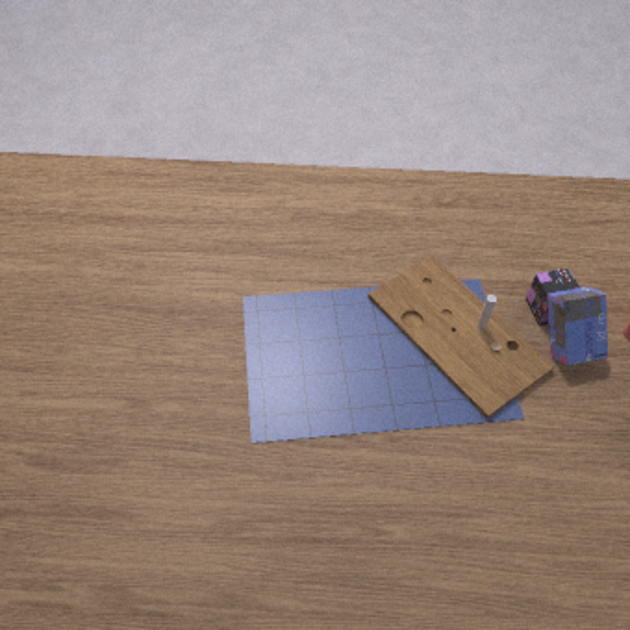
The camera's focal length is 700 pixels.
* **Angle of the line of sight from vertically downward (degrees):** 35
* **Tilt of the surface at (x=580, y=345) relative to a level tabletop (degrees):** 51
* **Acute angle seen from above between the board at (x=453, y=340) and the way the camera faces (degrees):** 38
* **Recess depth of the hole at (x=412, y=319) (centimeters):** 0.8
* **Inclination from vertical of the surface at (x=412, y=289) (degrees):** 89
